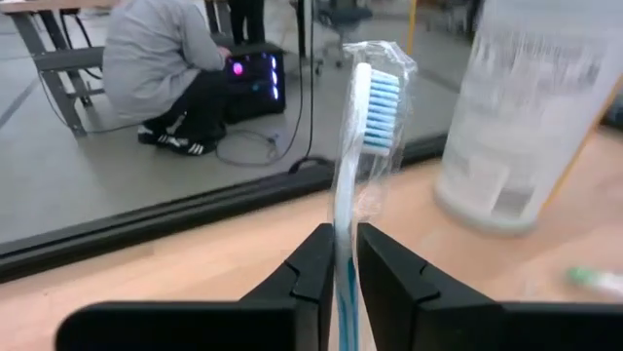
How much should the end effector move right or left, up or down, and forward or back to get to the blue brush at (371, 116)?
0.011 meters right; 0.037 meters up; 0.021 meters forward

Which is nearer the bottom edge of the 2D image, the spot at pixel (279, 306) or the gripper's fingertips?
the spot at pixel (279, 306)

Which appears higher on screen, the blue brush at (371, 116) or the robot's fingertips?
the blue brush at (371, 116)

